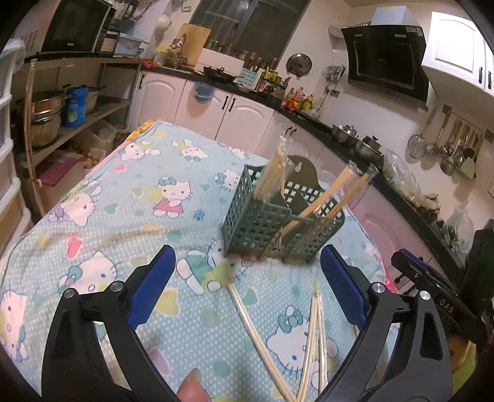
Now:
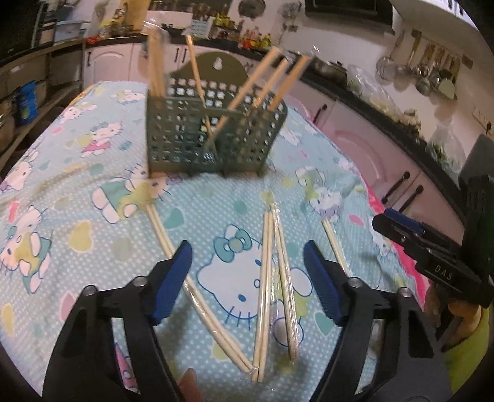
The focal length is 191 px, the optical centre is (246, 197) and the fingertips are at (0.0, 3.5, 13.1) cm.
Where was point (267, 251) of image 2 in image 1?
[312, 325]
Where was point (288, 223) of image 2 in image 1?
[326, 305]
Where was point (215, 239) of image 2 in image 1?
[279, 316]
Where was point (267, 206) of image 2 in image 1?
[313, 291]
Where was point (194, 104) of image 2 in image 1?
[282, 211]
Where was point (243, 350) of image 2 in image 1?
[291, 391]
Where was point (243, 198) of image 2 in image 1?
[298, 284]
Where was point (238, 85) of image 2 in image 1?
[308, 187]
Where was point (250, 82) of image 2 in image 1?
[325, 196]
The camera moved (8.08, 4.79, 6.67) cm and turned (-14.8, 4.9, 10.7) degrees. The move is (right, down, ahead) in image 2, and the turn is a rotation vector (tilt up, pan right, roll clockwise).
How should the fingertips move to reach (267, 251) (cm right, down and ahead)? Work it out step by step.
Same point in image 1: (312, 325)
Lens distortion: too large to triangulate
Depth by eye ≈ 20.1 cm
Right of the camera ≈ 2.3 cm
Down from the camera ≈ 5.9 cm
From the fingertips = (right, down, depth) - fingertips = (2.3, 5.9, 20.1) - (0.0, 3.5, 13.1) = (2.3, 2.4, 7.0) cm
Would the fingertips close on that exact spot? no
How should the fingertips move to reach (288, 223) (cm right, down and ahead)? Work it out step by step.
Same point in image 1: (326, 305)
Lens distortion: too large to triangulate
Depth by eye ≈ 24.3 cm
Right of the camera ≈ 5.5 cm
Down from the camera ≈ 3.4 cm
From the fingertips = (right, down, depth) - fingertips = (5.5, 3.4, 24.3) - (0.0, 3.5, 13.1) = (5.5, -0.1, 11.2) cm
Would the fingertips close on that exact spot? no
